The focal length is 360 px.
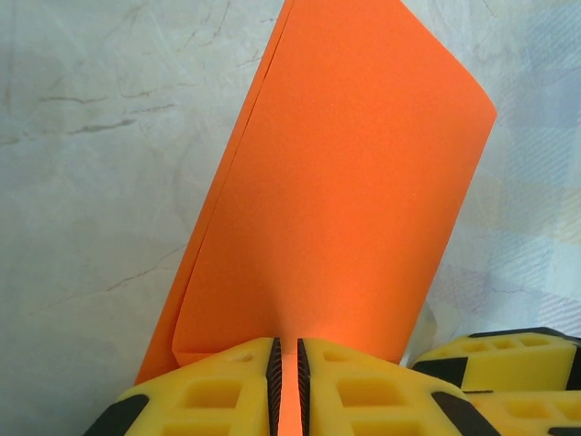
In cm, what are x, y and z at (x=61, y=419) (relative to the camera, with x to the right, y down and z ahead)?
(-4.0, 3.6, 6.2)

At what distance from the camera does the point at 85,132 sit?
56 mm

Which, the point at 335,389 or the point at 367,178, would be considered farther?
the point at 367,178

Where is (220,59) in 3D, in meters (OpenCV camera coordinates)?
(-0.013, -0.031, 0.069)

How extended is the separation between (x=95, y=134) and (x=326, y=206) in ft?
0.188

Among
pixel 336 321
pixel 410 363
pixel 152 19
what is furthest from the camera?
pixel 410 363

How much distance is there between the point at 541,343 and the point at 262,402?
0.139m

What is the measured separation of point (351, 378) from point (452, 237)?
10.4cm

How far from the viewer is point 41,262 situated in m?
0.056

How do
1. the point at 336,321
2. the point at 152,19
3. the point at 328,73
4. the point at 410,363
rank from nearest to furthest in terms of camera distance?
the point at 152,19 < the point at 328,73 < the point at 336,321 < the point at 410,363

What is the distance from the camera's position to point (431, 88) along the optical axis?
0.119 m

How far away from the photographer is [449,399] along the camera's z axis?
0.197ft

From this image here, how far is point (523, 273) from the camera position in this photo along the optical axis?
237mm

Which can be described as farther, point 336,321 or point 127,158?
point 336,321

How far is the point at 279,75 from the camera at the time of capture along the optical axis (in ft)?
0.258

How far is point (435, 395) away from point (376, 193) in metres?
0.061

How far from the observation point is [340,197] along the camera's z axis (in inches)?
3.89

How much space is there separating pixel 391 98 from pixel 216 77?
0.188ft

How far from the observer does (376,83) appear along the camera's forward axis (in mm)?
100

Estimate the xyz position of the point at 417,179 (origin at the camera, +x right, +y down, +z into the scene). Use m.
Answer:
(0.043, -0.013, 0.123)

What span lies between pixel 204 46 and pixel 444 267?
0.131 metres

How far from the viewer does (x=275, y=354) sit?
8.1 cm

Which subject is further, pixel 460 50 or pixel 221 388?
pixel 460 50
